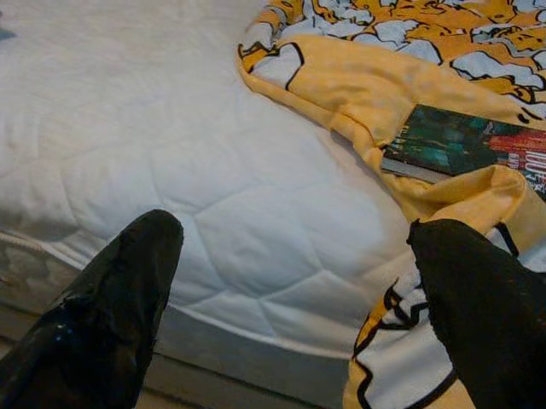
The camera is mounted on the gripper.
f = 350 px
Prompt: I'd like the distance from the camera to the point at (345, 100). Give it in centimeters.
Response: 41.6 cm

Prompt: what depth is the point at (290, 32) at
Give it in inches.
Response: 25.2 in

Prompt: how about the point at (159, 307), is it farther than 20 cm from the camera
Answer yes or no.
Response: no

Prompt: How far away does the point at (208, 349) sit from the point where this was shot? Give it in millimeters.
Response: 444 mm

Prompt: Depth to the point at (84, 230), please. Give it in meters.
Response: 0.383 m

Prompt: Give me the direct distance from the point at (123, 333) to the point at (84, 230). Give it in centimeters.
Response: 36.5 cm

